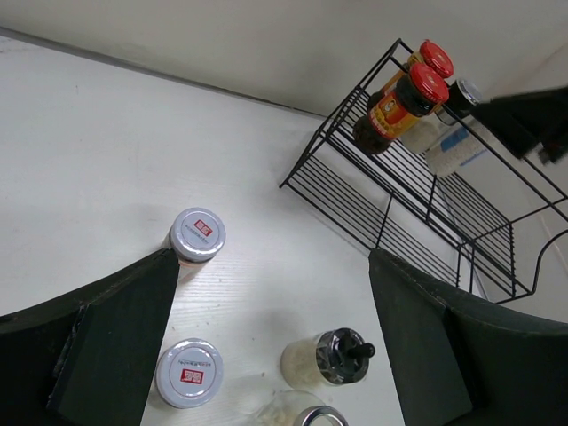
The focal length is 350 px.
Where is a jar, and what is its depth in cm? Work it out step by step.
Pixel: (421, 89)
Edge pixels: (383, 96), (412, 125)
Apparent size = √((412 − 383)² + (125 − 96)²) = 41 px
Actual size ≈ 5.7 cm
Depth = focal length × actual size ÷ apparent size = 350 × 5.7 ÷ 41 = 48.7 cm
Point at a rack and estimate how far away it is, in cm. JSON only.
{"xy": [446, 204], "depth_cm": 84.7}
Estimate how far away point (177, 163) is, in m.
0.525
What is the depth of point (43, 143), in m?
0.438
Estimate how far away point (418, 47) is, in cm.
68.7
